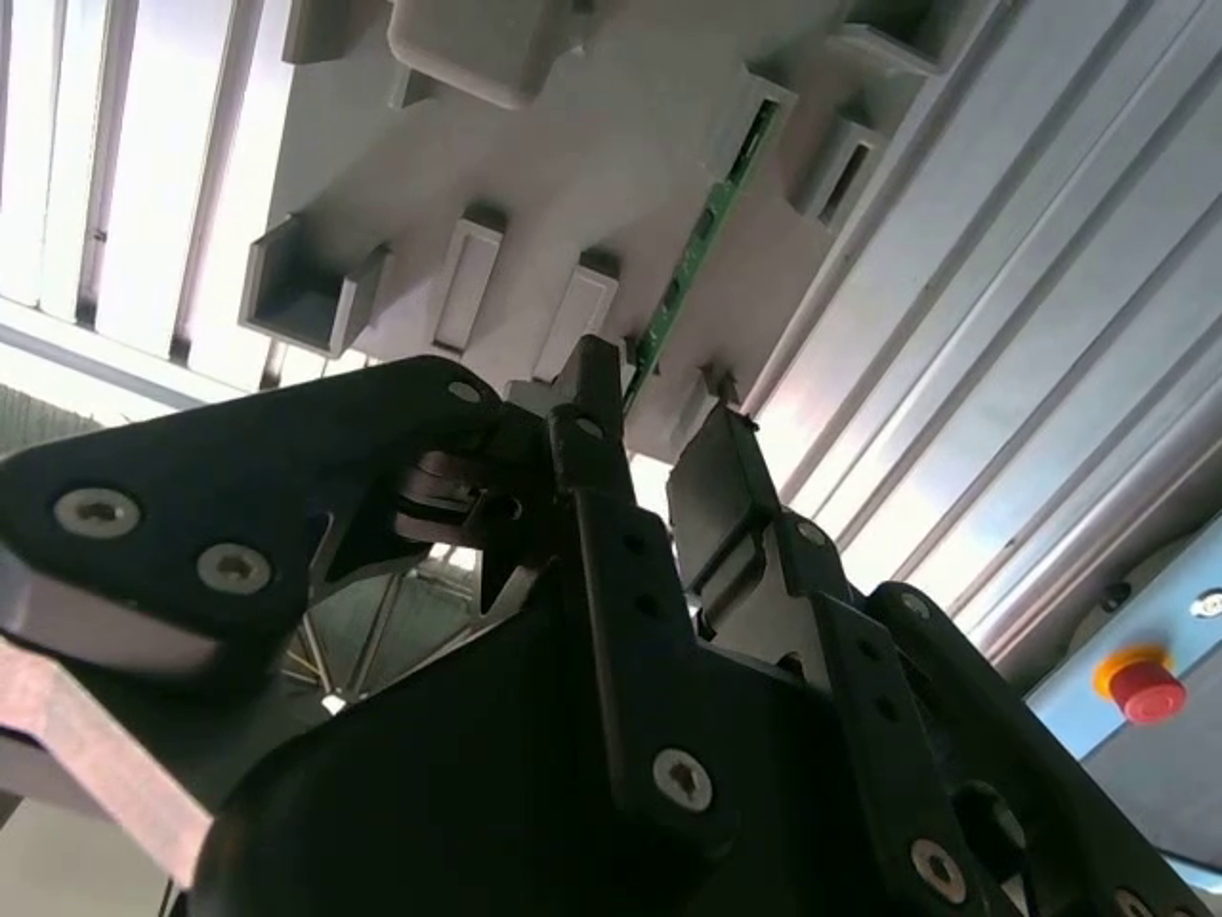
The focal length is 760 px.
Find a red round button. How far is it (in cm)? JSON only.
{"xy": [1148, 692], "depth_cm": 34.4}
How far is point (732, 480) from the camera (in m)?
0.136
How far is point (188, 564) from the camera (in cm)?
7.0
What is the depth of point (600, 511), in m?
0.096
